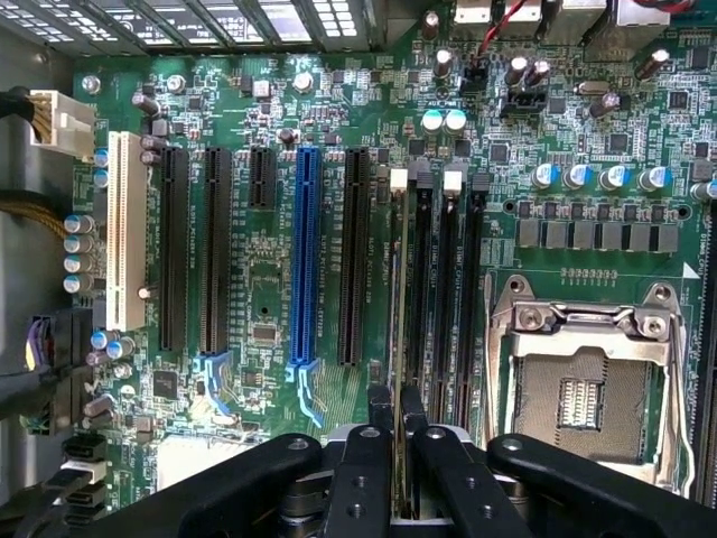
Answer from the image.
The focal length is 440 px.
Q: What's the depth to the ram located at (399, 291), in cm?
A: Roughly 18.2 cm from the viewpoint.
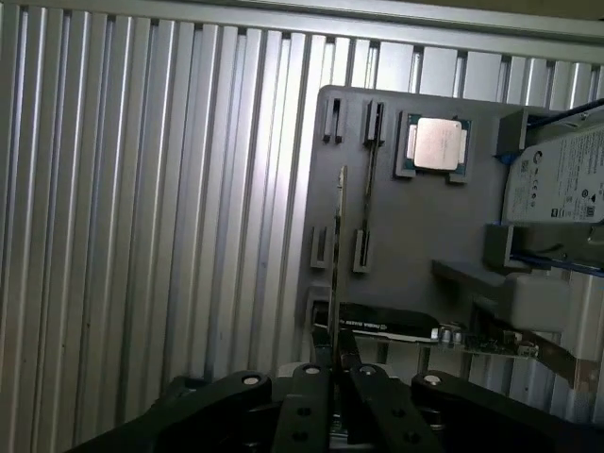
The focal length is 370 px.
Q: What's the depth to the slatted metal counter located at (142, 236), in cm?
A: Roughly 34.0 cm from the viewpoint.
